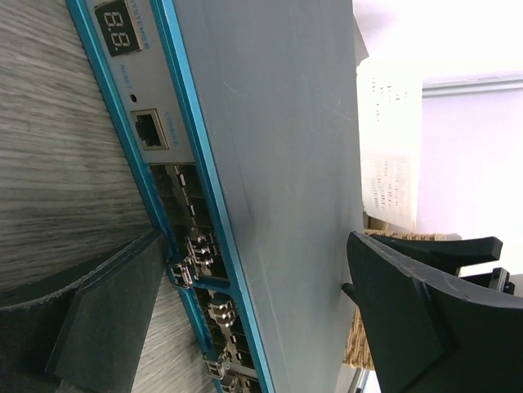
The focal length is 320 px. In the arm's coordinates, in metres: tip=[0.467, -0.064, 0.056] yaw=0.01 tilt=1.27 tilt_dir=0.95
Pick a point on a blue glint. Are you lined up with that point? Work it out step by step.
Blue glint: at (164, 11)
Spot straight below the gripper: (249, 237)
Gap right in the picture ≈ -0.058 m
Gap up in the picture ≈ 0.076 m
Picture right, in the arm's axes = (cos(yaw), sin(yaw)) = (cos(0.01), sin(0.01)) = (1.000, 0.010)
Picture up, in the arm's axes = (-sin(yaw), cos(yaw)) = (-0.010, 1.000)
Move = gap right × picture right + gap up × picture up = -0.058 × (1.000, 0.010) + 0.076 × (-0.010, 1.000) = (-0.059, 0.075) m
Target = tip + move = (0.467, -0.064) + (-0.059, 0.075) = (0.408, 0.011) m
Distance to move = √((-0.059)² + 0.075²) = 0.095 m
Lined up (within 0.02 m)? 0.095 ≥ 0.02, so no
